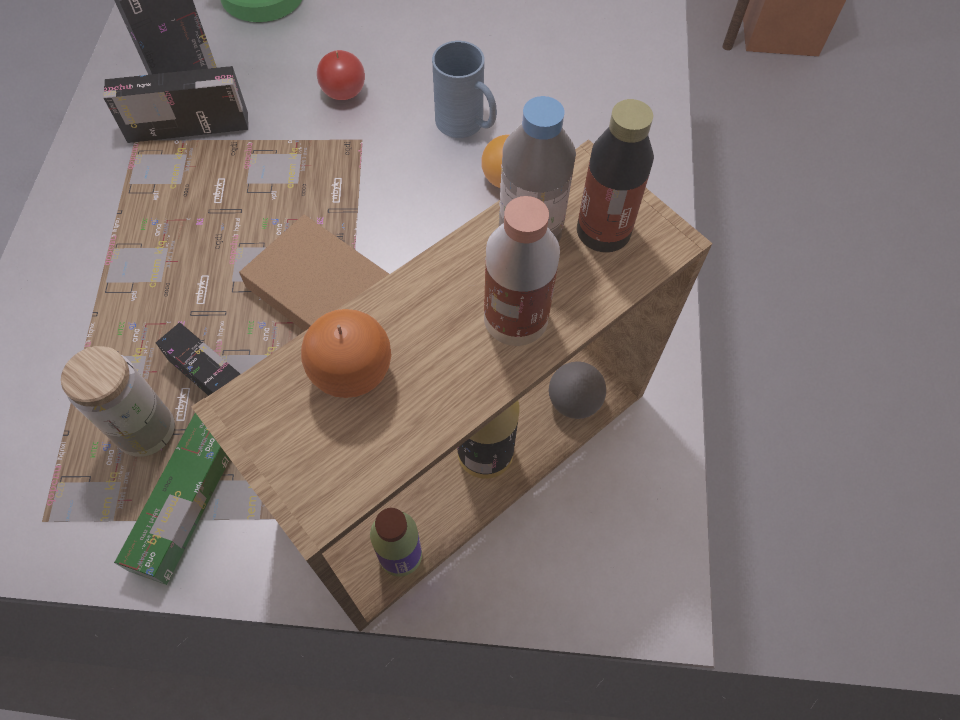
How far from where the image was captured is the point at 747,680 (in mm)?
308

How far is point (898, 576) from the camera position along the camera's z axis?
1502 millimetres

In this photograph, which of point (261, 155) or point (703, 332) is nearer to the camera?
point (261, 155)

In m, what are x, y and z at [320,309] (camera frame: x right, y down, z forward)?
(-0.196, -0.062, 0.981)

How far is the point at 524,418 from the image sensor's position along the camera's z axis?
0.945m

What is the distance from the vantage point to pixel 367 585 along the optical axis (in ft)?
2.796

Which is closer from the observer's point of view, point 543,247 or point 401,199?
point 543,247

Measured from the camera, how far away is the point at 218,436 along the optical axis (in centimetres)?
60.5

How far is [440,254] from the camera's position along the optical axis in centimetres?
68.6

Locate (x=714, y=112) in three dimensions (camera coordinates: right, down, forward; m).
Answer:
(0.602, -0.635, 2.045)

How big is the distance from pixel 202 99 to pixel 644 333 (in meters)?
0.696

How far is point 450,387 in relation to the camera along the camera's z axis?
2.057ft

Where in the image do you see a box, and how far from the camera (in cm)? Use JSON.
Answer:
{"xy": [174, 505], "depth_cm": 86.0}

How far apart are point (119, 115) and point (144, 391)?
470 millimetres

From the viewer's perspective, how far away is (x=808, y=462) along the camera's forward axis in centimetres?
160.6

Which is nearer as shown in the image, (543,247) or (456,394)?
(543,247)

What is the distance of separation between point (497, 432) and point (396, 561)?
164mm

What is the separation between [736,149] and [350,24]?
1.110 m
